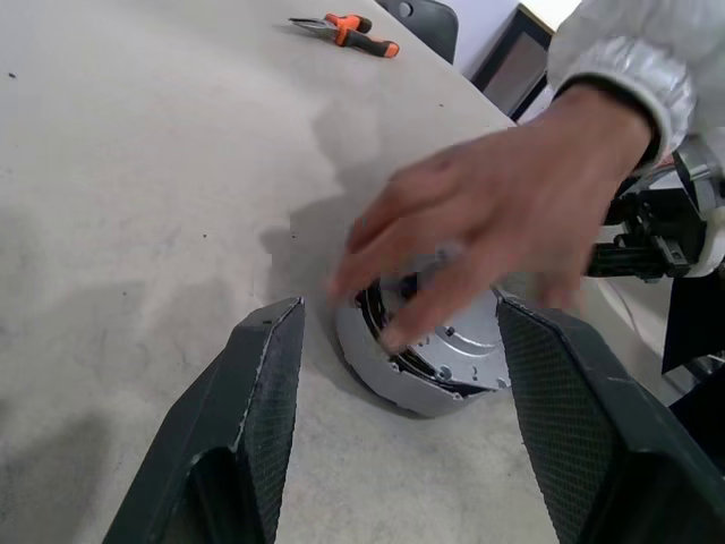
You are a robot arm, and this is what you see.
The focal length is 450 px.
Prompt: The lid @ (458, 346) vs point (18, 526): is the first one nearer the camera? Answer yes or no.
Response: No.

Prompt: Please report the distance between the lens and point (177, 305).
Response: Depth: 15.4 centimeters.

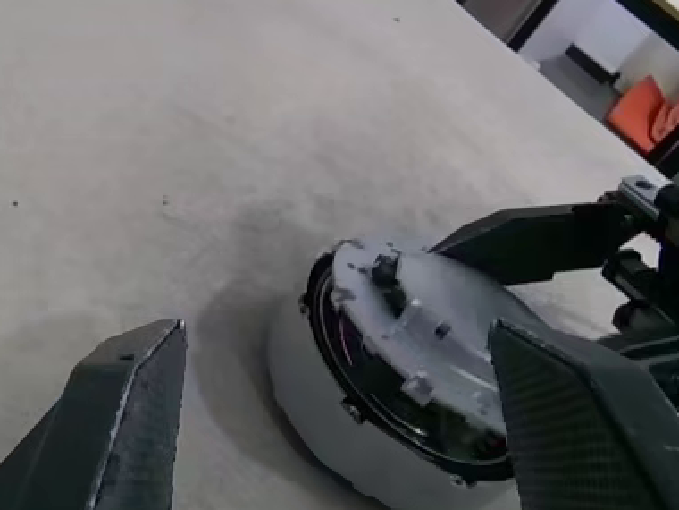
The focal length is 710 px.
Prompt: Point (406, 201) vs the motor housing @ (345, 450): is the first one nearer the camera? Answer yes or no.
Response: No.

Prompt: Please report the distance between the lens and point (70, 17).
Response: Depth: 23.5 centimeters.

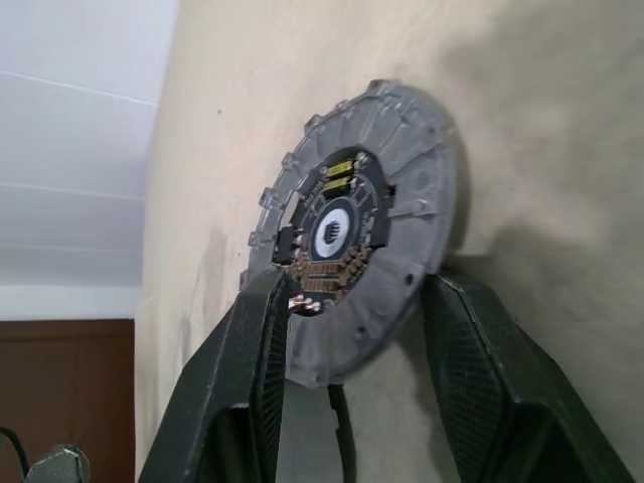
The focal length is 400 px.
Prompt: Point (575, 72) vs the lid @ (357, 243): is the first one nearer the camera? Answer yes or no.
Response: Yes.

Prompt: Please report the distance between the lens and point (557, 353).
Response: Depth: 7.6 centimeters.

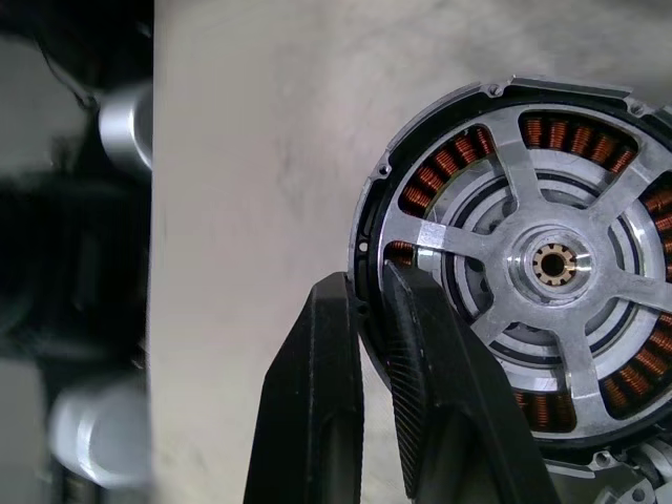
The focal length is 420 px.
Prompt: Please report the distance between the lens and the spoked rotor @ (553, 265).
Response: Depth: 8.6 centimeters.

